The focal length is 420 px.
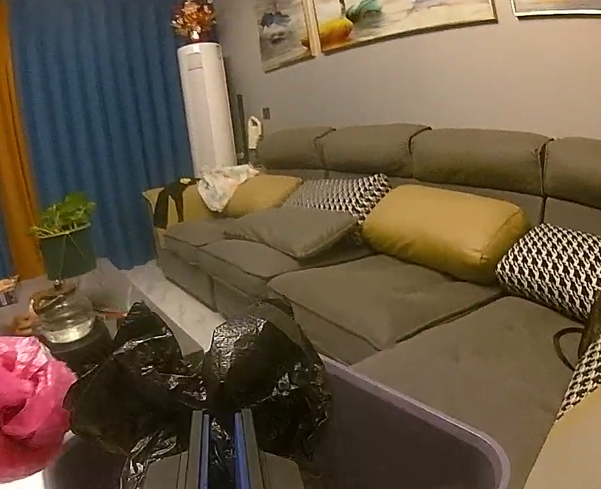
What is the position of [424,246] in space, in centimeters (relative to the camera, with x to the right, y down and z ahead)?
(45.4, -0.6, 151.8)

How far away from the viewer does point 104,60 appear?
289.3 centimetres

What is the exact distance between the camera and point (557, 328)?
994 millimetres

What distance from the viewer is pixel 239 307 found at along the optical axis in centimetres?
184.5

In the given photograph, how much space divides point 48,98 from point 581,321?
3389 millimetres

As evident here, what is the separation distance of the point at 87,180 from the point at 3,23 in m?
1.52

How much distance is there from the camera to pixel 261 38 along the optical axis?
292.4 cm

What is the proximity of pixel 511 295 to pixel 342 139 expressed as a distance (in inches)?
52.37

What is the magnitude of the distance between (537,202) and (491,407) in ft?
3.31

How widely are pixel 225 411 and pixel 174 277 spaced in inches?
101.94

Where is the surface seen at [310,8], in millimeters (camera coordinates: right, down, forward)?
(128, -1516, 2437)

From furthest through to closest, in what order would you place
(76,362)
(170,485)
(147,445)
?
1. (76,362)
2. (147,445)
3. (170,485)

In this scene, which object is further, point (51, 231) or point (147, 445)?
point (51, 231)

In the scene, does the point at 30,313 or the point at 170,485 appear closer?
the point at 170,485

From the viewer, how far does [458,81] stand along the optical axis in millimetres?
1797

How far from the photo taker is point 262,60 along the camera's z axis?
299.0 cm

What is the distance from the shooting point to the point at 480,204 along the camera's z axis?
144.6cm

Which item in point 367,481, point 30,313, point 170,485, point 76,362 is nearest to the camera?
point 170,485

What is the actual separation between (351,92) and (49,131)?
2.16 metres

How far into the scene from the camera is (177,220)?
2.66m

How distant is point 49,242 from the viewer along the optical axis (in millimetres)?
1178

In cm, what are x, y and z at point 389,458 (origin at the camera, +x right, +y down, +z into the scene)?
(6.8, 14.5, 26.9)

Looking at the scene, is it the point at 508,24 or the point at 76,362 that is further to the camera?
the point at 508,24
